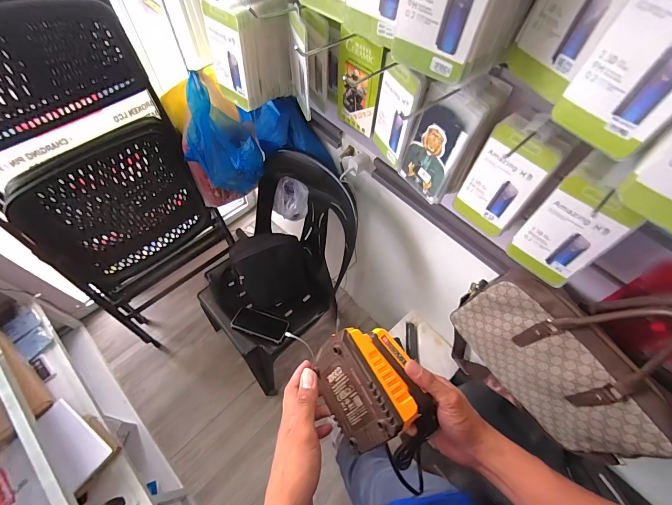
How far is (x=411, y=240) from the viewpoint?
2.933 ft

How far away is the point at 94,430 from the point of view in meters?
0.907

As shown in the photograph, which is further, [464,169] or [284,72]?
[284,72]

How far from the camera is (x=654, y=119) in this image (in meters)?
0.293

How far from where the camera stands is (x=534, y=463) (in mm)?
371

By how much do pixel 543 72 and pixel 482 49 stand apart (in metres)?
0.079

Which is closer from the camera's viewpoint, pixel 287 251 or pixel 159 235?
pixel 287 251

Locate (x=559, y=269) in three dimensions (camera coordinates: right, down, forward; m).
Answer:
(0.320, 0.025, 0.466)

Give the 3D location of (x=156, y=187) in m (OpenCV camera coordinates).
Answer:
(-0.571, -0.208, 1.061)

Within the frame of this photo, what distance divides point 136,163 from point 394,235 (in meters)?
0.798

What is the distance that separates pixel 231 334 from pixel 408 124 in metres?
0.800

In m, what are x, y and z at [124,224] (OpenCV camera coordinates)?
(-0.658, -0.089, 1.039)

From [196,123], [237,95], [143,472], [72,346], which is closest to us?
[237,95]

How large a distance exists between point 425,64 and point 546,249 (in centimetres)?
30.0

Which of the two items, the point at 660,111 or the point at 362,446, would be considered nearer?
the point at 660,111

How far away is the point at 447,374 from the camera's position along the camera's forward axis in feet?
3.426

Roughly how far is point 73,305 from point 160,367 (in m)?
0.413

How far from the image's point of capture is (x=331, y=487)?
111.9cm

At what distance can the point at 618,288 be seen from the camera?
20.56 inches

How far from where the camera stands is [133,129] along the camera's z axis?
96.7 centimetres

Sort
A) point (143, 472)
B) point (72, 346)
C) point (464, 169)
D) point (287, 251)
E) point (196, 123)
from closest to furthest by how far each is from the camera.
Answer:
point (464, 169) → point (196, 123) → point (287, 251) → point (143, 472) → point (72, 346)

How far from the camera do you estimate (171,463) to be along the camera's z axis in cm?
115.8

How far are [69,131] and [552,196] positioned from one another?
1.230 m
